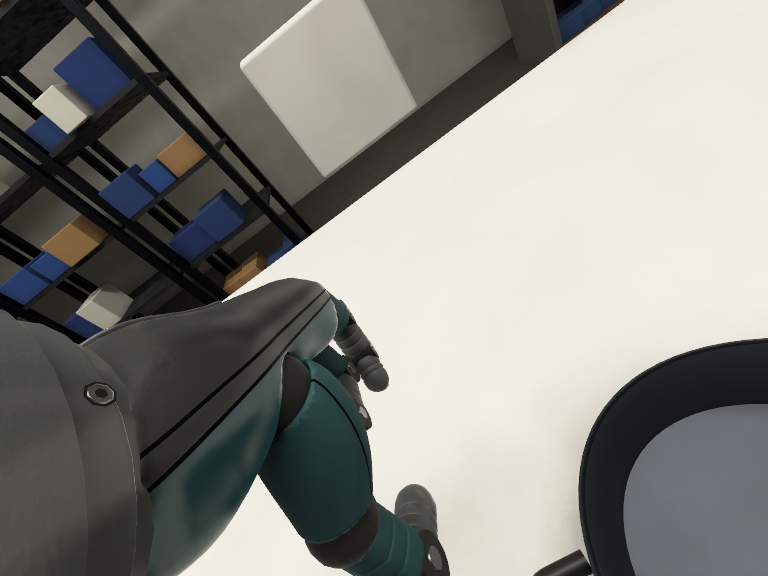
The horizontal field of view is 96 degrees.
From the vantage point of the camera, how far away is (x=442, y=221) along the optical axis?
0.50 m

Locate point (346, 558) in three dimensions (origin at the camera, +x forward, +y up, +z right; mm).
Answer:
(93, -73, -10)

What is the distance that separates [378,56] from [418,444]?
1.25 metres

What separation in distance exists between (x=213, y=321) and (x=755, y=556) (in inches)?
10.12

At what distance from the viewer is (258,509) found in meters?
0.34

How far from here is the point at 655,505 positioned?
0.625 ft

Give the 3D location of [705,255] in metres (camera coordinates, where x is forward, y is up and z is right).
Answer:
(0.268, 0.025, 0.250)

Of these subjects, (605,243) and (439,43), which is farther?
(439,43)

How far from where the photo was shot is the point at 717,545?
0.557 feet

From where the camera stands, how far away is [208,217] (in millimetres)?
2069

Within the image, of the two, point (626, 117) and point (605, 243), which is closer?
point (605, 243)

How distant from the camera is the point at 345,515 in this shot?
0.296 feet

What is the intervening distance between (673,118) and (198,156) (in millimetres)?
2103

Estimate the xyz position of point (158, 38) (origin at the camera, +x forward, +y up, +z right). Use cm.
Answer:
(280.3, 202.6, -183.1)

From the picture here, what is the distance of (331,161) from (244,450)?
1.34m

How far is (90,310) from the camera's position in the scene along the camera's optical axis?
7.106ft

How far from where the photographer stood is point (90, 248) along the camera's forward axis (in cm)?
194.1

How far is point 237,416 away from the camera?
2.49 inches

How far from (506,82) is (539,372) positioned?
313.6 centimetres

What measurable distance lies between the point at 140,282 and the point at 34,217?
102.0 centimetres

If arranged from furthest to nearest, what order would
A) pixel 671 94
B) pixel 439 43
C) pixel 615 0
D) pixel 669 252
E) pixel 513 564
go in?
pixel 439 43 → pixel 615 0 → pixel 671 94 → pixel 669 252 → pixel 513 564

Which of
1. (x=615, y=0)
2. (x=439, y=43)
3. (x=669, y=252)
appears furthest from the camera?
(x=439, y=43)

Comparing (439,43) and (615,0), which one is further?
(439,43)
